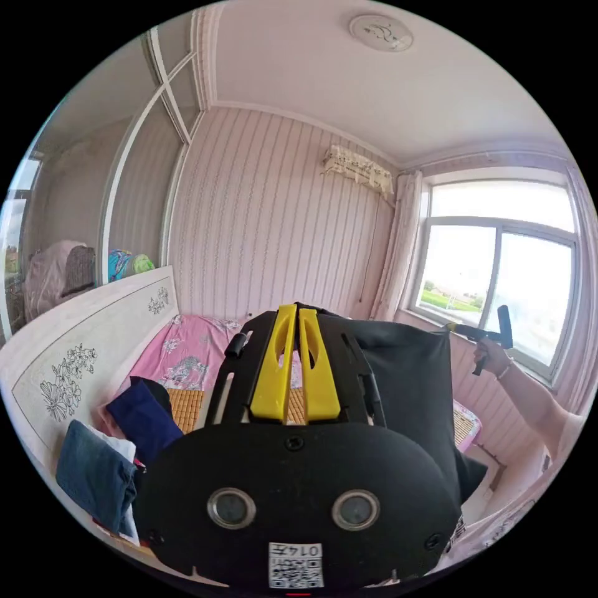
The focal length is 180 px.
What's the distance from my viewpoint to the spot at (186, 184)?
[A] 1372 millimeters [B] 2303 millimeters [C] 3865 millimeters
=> A
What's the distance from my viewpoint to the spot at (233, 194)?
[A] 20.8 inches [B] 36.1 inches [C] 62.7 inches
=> C
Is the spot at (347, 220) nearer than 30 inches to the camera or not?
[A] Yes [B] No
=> B
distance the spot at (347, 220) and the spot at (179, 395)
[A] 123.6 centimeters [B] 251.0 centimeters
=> B
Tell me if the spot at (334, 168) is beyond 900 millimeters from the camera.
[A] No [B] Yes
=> B
